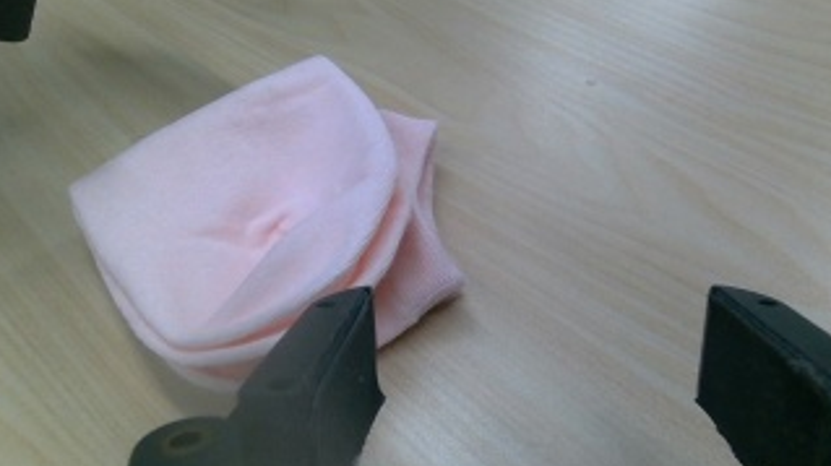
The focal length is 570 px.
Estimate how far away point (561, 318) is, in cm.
14.8
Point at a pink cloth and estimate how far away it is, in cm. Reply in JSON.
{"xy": [256, 209], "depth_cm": 15.1}
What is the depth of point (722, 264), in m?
0.158
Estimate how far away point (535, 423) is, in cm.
13.1
